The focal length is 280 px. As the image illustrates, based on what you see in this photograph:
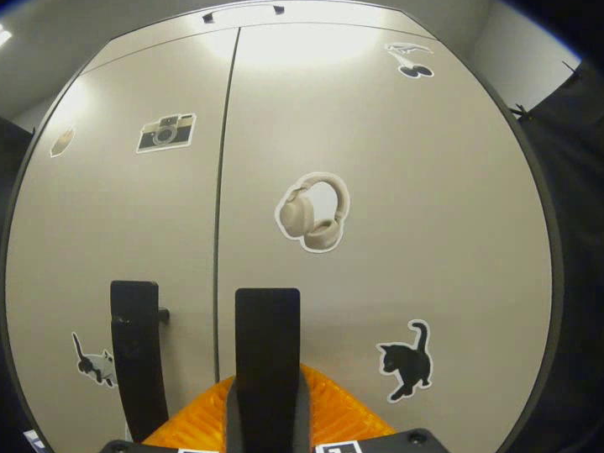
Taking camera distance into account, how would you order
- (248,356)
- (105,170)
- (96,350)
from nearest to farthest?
(248,356)
(96,350)
(105,170)

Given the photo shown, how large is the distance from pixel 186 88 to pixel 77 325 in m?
0.241

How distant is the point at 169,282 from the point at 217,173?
0.084 m

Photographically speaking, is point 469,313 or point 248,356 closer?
point 248,356

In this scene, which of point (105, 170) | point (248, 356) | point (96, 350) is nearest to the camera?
point (248, 356)

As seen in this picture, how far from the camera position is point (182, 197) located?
16.1 cm

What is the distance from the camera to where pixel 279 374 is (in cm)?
9.7

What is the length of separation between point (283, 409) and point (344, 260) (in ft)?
0.302

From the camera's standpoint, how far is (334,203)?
6.15 inches

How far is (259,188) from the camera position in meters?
0.160

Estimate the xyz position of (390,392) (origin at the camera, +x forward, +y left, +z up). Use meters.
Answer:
(0.124, -0.057, -0.106)

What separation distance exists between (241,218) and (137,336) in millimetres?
94

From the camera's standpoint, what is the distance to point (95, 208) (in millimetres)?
162

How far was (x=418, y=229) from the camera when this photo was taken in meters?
0.151

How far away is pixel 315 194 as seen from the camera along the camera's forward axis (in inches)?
6.23

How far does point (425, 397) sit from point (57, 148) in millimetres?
408

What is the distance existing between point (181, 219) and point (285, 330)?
102 millimetres

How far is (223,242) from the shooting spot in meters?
0.151

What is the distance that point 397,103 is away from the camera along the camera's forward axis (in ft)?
0.597

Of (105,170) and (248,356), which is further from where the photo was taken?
(105,170)

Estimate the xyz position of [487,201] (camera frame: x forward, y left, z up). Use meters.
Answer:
(0.156, -0.131, 0.024)

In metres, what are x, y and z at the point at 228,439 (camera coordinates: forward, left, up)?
(0.061, 0.022, -0.081)
